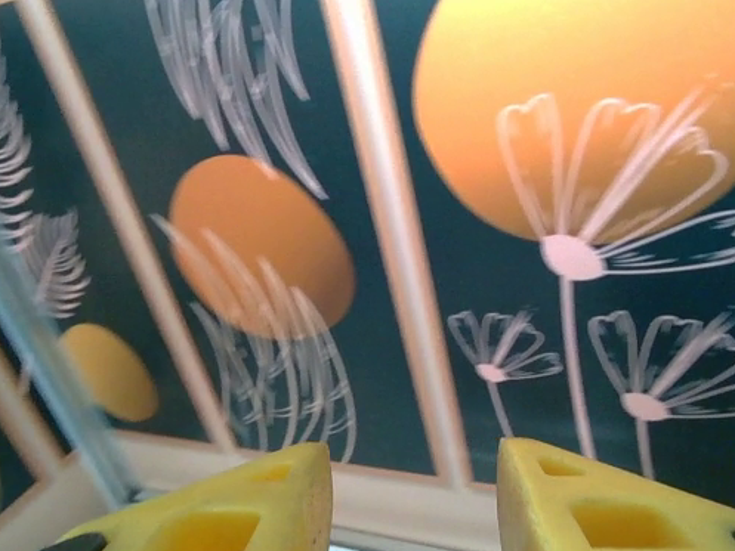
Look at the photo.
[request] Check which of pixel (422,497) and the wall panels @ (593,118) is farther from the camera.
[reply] pixel (422,497)
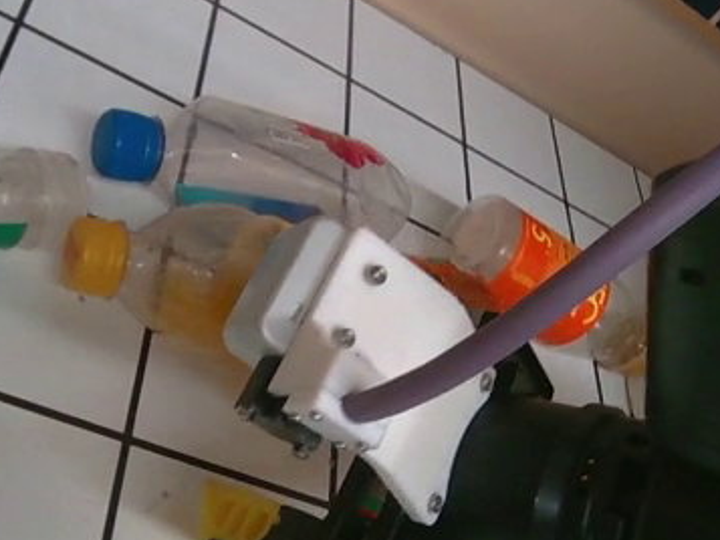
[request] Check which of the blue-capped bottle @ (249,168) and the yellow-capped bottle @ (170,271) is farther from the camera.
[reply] blue-capped bottle
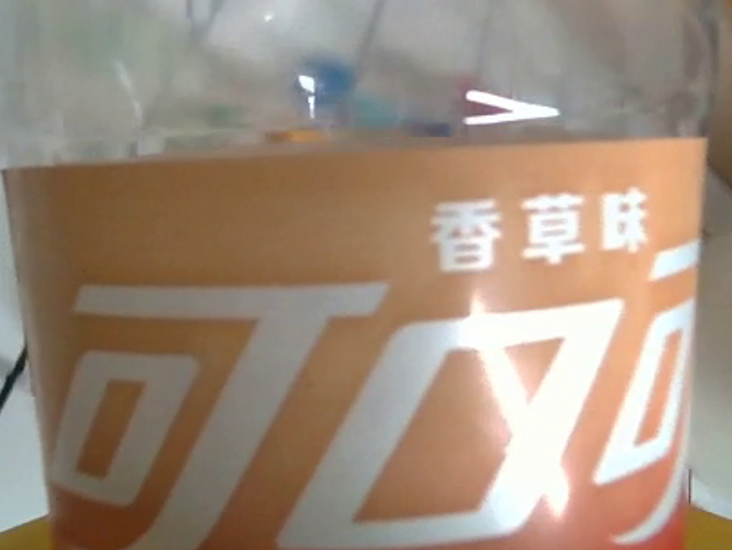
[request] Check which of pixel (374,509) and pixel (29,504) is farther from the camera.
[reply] pixel (29,504)
